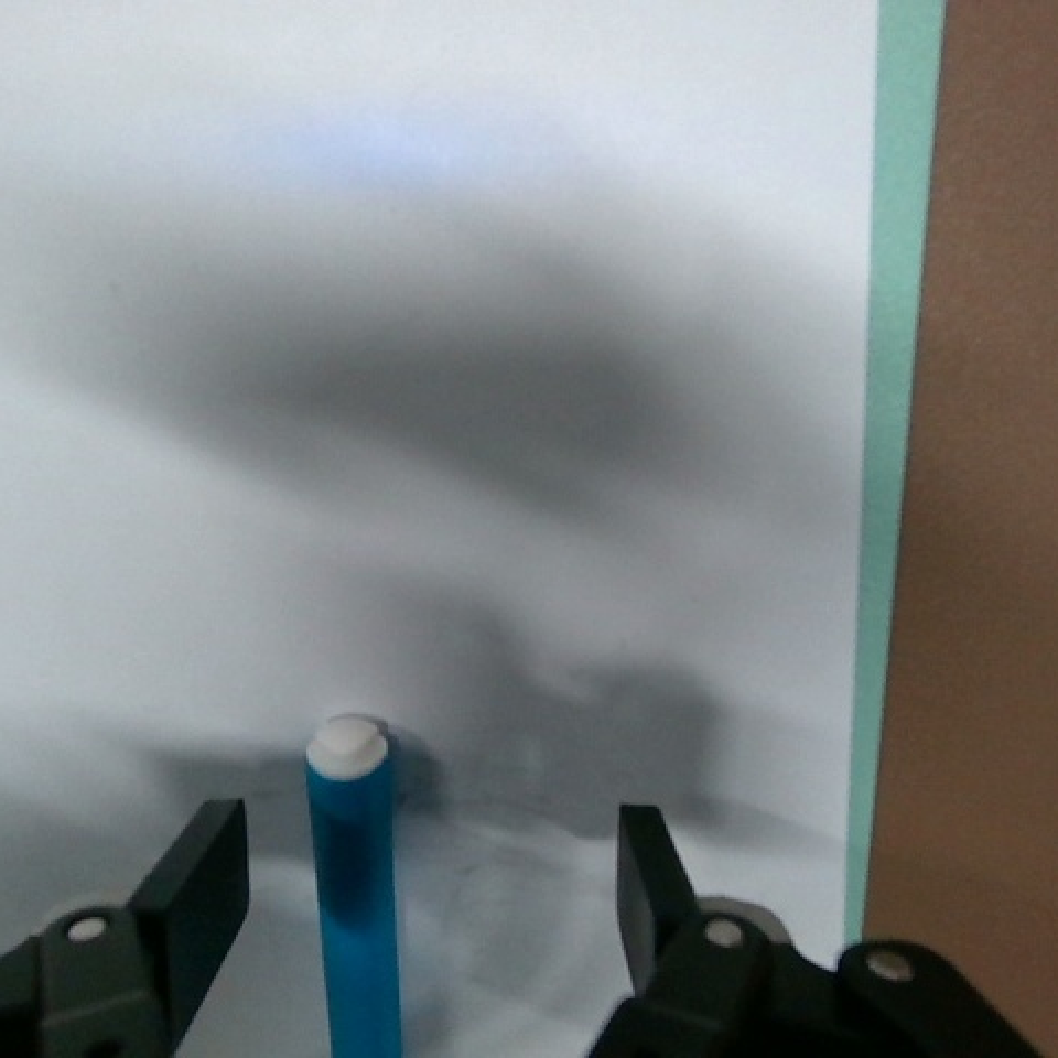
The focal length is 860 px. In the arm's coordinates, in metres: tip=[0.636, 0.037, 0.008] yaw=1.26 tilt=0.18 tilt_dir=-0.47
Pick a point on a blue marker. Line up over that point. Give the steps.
Blue marker: pixel (351, 882)
Spot straight below the gripper: (442, 812)
Gap right in the picture ~ -0.017 m
Gap up in the picture ~ -0.006 m
Picture right, in the arm's axes = (cos(yaw), sin(yaw)) = (cos(1.26), sin(1.26)) = (0.306, 0.952)
Picture up, in the arm's axes = (-sin(yaw), cos(yaw)) = (-0.952, 0.306)
Move = gap right * picture right + gap up * picture up = -0.017 * (0.306, 0.952) + (-0.006) * (-0.952, 0.306) = (0.001, -0.018) m
Goal = tip + move = (0.636, 0.037) + (0.001, -0.018) = (0.637, 0.019) m
Distance to move = sqrt(0.001**2 + (-0.018)**2) = 0.018 m
Lined up already (within 0.02 m)? 0.018 < 0.02, so yes
